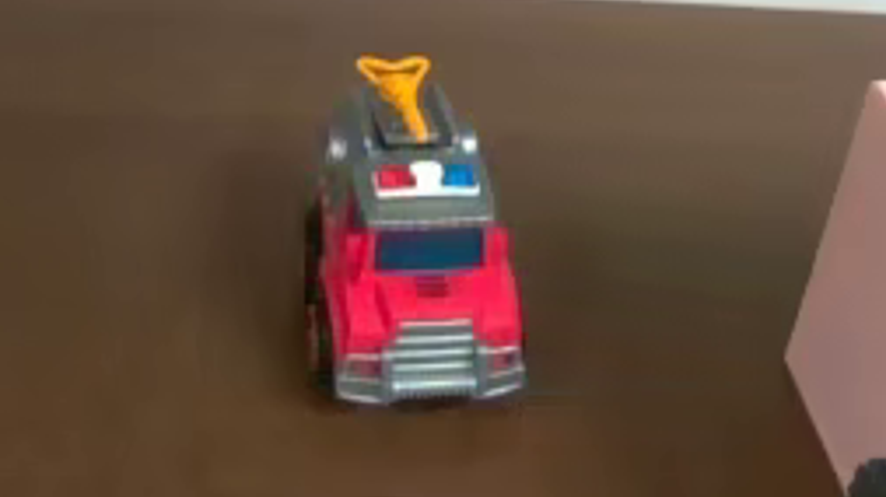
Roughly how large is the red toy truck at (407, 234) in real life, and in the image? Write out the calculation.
Actual size ≈ 10.8 cm
Edge pixels: (395, 65), (419, 397)
Size in the image = √((419 − 395)² + (397 − 65)²) = 333 px
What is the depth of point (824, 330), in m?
0.343
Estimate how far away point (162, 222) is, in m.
0.430
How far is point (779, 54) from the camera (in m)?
0.563
